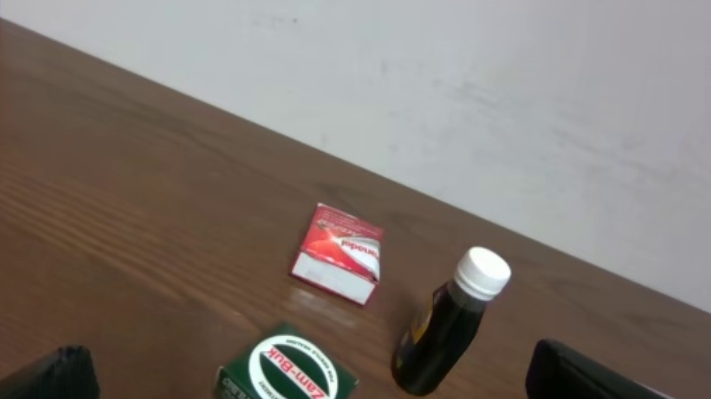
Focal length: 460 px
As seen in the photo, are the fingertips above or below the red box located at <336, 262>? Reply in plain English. The fingertips appear below the red box located at <336, 262> in the photo.
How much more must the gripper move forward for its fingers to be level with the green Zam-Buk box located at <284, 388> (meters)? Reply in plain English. The forward distance from the fingertips along the tool axis to the green Zam-Buk box located at <284, 388> is 0.114 m.
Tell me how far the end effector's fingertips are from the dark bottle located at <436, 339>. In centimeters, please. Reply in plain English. From the fingertips, the distance to the dark bottle located at <436, 339> comes to 22.8 cm.
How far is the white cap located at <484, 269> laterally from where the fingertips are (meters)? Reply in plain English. I need to move sideways to line up with the white cap located at <484, 269>, and the move is 0.111 m to the right.
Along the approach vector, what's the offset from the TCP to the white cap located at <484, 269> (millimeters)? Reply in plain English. Projected onto the approach axis, the distance from the fingertips to the white cap located at <484, 269> comes to 161 mm.
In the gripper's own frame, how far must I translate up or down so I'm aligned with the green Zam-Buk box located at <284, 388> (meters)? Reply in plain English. The up/down move of the end effector in its own frame that lines it up with the green Zam-Buk box located at <284, 388> is 0.133 m down.
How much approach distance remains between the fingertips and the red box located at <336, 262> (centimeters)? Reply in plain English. The forward offset of the red box located at <336, 262> from the gripper's fingertips along the gripper's axis is 23.8 cm.
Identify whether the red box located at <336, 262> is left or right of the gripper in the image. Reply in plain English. To grasp the red box located at <336, 262>, the jaws have to slide right.
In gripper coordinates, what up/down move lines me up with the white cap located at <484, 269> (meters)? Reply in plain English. The up/down move of the end effector in its own frame that lines it up with the white cap located at <484, 269> is 0.085 m down.
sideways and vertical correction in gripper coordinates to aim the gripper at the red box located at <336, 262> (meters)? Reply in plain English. The sideways and vertical offset from the gripper's axis to the red box located at <336, 262> is 0.027 m to the right and 0.130 m down.
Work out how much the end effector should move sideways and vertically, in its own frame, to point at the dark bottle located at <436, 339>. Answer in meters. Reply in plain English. The in-plane displacement from the gripper axis to the dark bottle located at <436, 339> amounts to 0.088 m to the right and 0.138 m down.
